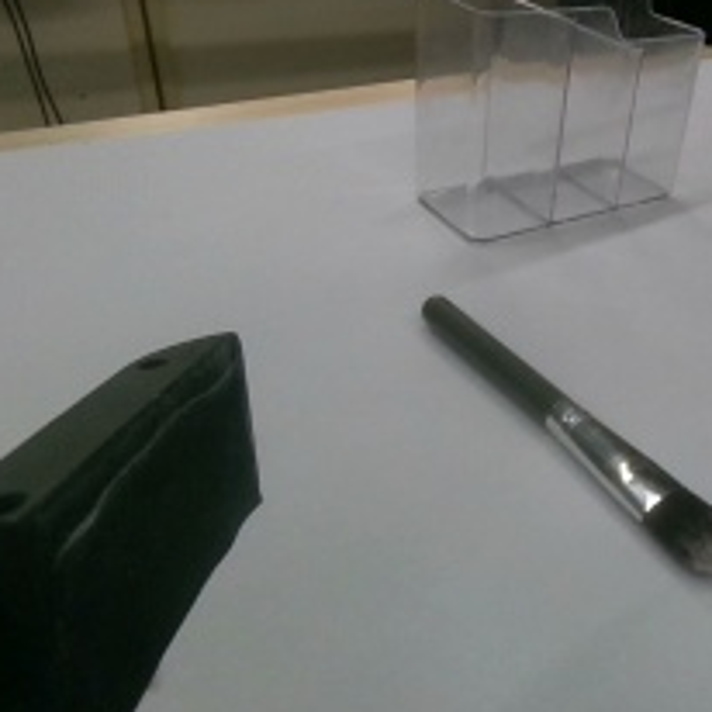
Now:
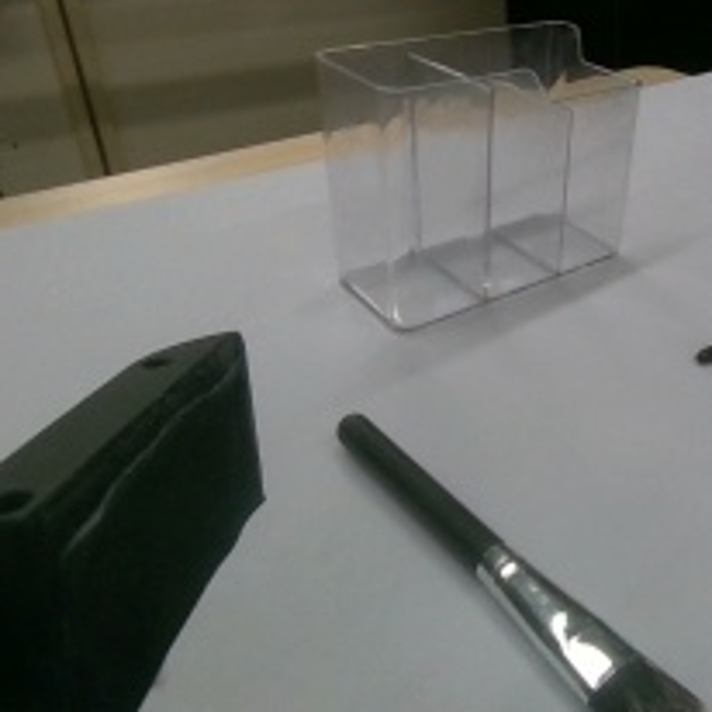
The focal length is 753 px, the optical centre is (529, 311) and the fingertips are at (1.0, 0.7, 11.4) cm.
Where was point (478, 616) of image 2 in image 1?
[547, 463]
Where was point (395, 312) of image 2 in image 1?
[469, 227]
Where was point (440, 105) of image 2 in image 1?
[528, 36]
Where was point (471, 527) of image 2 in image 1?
[541, 387]
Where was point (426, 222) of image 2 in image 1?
[504, 147]
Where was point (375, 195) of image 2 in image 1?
[460, 116]
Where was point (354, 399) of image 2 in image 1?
[435, 288]
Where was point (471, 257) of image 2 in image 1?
[540, 188]
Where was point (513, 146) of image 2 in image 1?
[584, 95]
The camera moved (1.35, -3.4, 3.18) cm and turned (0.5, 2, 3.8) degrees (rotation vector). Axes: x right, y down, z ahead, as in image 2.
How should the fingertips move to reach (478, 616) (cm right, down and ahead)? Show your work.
In image 1: (547, 463)
Lens distortion: small
Corrected for the turn = (547, 463) rotated by (-0.5, -2, -3.8) degrees = (531, 469)
Shift in y = 469 − 616 = -147 px
Pixels from centre = 469 − 311 = 158 px
Depth = (focal length × move down − pixels from centre × move ahead) / shift = (753 × (-3.4) − 158 × 3.18) / (-147) = (-2560.2 − 502.44) / (-147) = -3062.64 / (-147) = 20.8 cm
Right of the camera = (x − centre x) × depth / focal length = (478 − 529) × 20.8 / 753 = -1.4 cm
Down from the camera = (y − centre y) × depth / focal length = (616 − 311) × 20.8 / 753 = 8.4 cm
Offset = (right, down, depth) − fingertips = (-1.4, 8.4, 20.8) − (1.0, 0.7, 11.4) = (-2.4, 7.7, 9.4) cm
Between the fingers? no
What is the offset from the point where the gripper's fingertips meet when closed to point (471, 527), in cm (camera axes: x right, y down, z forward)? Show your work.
In image 1: (541, 387)
Lens distortion: small
Corrected for the turn = (541, 387) rotated by (-0.5, -2, -3.8) degrees = (520, 394)
Shift in y = 394 − 527 = -133 px
Pixels from centre = 394 − 311 = 83 px
Depth = (focal length × move down − pixels from centre × move ahead) / shift = (753 × (-3.4) − 83 × 3.18) / (-133) = (-2560.2 − 263.94) / (-133) = -2824.14 / (-133) = 21.2 cm
Right of the camera = (x − centre x) × depth / focal length = (471 − 529) × 21.2 / 753 = -1.6 cm
Down from the camera = (y − centre y) × depth / focal length = (527 − 311) × 21.2 / 753 = 6.1 cm
Offset = (right, down, depth) − fingertips = (-1.6, 6.1, 21.2) − (1.0, 0.7, 11.4) = (-2.6, 5.4, 9.8) cm
Between the fingers? no
